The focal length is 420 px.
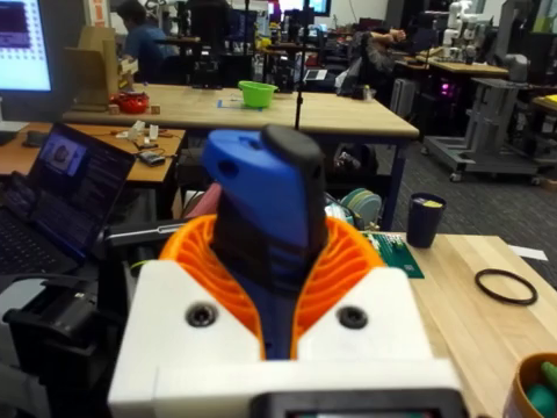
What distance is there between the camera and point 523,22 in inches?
163.63

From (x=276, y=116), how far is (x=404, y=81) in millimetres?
3044

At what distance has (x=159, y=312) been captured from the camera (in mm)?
115

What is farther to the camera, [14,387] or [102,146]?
[102,146]

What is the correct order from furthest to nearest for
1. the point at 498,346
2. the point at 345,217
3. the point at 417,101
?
1. the point at 417,101
2. the point at 345,217
3. the point at 498,346

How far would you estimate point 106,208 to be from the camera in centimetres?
76.6

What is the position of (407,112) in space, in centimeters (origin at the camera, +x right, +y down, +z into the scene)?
(148.0, -111.4, 489.0)

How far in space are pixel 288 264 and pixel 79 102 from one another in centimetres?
235.4

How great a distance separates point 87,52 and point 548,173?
3822 mm

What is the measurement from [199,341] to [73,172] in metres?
0.836

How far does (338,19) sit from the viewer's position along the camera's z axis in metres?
5.715

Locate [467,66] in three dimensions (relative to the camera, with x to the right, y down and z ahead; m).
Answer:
(1.917, -1.451, 4.349)

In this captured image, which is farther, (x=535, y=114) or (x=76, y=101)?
(x=535, y=114)

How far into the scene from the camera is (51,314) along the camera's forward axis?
13.99 inches

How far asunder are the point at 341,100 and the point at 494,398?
2430 millimetres

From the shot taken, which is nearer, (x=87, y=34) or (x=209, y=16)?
(x=87, y=34)

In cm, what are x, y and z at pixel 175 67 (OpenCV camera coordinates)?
(-82.4, -113.1, 336.2)

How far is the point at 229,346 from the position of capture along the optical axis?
108 mm

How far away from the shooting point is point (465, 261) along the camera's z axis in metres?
0.873

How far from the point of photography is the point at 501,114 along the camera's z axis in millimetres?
3867

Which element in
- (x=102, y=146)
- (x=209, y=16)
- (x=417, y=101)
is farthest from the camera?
(x=417, y=101)

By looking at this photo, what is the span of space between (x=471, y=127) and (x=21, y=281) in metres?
4.282

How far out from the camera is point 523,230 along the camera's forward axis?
294.3 cm
